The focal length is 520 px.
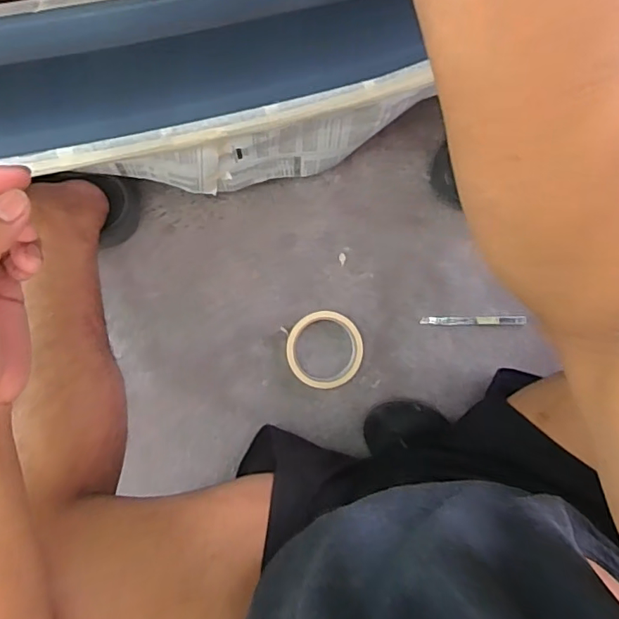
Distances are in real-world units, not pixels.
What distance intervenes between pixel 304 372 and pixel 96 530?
31.0 centimetres

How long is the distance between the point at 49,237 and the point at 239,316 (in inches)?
9.28

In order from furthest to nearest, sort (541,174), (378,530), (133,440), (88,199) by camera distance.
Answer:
(133,440) → (88,199) → (378,530) → (541,174)

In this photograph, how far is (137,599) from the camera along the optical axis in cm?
40.5

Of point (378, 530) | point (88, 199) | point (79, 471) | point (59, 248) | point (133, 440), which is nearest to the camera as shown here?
point (378, 530)

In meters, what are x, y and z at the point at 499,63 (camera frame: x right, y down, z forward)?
(0.061, -0.078, 0.166)

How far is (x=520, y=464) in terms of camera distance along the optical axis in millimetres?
511

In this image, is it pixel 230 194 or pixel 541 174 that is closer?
pixel 541 174

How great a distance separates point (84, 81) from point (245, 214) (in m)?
0.243

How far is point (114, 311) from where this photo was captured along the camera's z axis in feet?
2.123

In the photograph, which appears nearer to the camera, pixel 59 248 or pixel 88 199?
pixel 59 248

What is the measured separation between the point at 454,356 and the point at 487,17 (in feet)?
1.913

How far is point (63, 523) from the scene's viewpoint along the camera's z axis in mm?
414

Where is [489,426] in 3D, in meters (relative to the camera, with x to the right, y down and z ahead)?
(0.194, 0.126, 0.562)

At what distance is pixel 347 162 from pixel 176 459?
443 mm

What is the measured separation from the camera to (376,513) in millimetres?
417

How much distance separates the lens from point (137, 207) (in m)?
0.641

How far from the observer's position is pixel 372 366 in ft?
2.242

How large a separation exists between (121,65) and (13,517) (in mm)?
391

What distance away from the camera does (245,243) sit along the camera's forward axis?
666mm

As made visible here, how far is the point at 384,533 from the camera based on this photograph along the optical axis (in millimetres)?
398

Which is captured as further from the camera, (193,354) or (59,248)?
(193,354)

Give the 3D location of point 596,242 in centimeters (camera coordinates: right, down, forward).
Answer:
(11.5, -2.7, 21.0)
